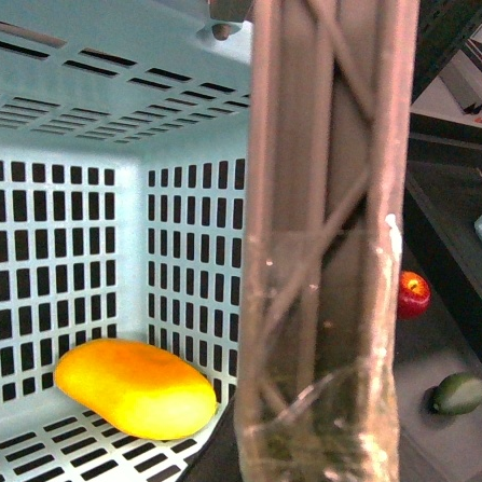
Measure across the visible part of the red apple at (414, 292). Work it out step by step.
Real size ≈ 7.7 cm
Opposite edges: (413, 317), (416, 273)
Apparent size = sqrt((416 - 413)^2 + (317 - 273)^2) = 44 px
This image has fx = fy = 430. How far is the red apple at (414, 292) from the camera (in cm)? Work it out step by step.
Depth = focal length * real size / apparent size = 430 * 7.7 / 44 = 75.2 cm
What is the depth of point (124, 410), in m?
0.29
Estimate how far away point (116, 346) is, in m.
0.33
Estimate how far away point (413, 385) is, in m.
0.68
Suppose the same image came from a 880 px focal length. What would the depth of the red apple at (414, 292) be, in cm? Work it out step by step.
Depth = focal length * real size / apparent size = 880 * 7.7 / 44 = 154.0 cm
